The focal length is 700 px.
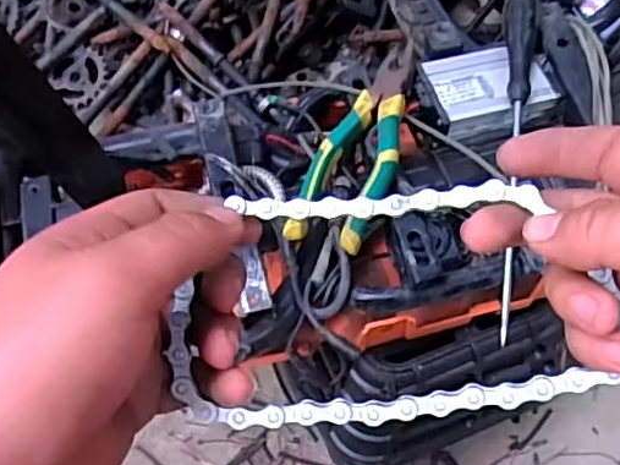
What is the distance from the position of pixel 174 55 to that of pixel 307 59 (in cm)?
17.9

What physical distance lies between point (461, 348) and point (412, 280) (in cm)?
9.9

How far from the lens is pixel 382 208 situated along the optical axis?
0.27 m

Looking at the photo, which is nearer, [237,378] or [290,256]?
[237,378]

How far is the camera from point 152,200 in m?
0.28

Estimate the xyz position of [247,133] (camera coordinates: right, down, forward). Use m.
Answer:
(-0.050, -0.080, 0.576)

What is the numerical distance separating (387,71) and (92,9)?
0.59 meters

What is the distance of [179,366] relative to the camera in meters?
0.27

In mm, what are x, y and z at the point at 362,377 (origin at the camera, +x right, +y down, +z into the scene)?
(43, 117, 566)

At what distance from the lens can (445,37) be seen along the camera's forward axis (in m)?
0.60

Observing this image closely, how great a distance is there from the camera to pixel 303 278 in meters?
0.53

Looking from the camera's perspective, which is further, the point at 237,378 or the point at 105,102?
the point at 105,102

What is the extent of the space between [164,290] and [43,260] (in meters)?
0.04

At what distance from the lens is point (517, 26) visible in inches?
22.45

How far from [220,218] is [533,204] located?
11.6cm

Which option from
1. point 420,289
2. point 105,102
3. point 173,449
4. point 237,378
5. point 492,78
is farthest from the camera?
point 105,102

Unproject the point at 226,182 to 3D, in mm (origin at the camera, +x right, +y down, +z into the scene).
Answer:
(-63, -38, 538)

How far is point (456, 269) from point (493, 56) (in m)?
0.20

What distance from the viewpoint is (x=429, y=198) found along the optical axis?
26.8cm

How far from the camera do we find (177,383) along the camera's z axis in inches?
10.60

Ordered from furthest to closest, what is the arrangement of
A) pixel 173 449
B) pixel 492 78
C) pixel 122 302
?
pixel 173 449 > pixel 492 78 > pixel 122 302

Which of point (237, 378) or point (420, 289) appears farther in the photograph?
point (420, 289)

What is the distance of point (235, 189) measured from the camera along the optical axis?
538 mm
